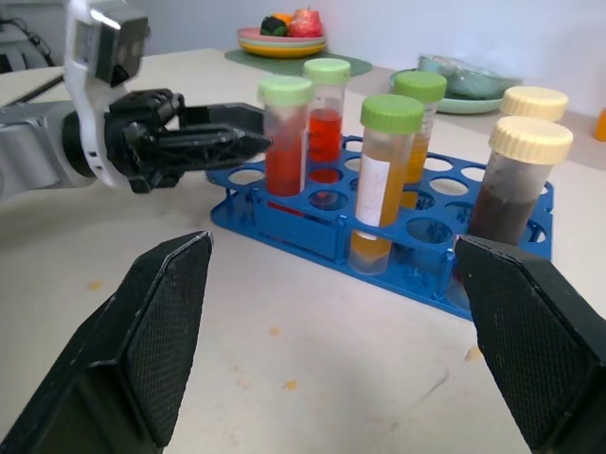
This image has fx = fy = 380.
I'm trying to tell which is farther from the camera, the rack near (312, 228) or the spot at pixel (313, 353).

the rack near (312, 228)

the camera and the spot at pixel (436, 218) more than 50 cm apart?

no

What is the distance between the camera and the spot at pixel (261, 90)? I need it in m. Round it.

0.22 m

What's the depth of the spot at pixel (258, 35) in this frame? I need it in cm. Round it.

78 cm

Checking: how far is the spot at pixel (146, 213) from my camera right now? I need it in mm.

323 mm

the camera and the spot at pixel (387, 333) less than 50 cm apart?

yes

